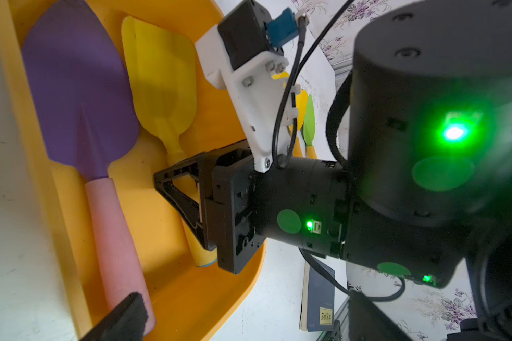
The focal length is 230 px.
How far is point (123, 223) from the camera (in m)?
0.166
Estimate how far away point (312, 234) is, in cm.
13.3
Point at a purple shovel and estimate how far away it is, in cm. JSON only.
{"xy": [73, 63], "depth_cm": 15.7}
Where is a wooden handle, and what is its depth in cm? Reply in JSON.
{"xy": [121, 272], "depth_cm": 15.8}
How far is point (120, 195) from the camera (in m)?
0.182
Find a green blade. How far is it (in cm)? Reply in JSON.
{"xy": [308, 124], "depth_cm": 53.1}
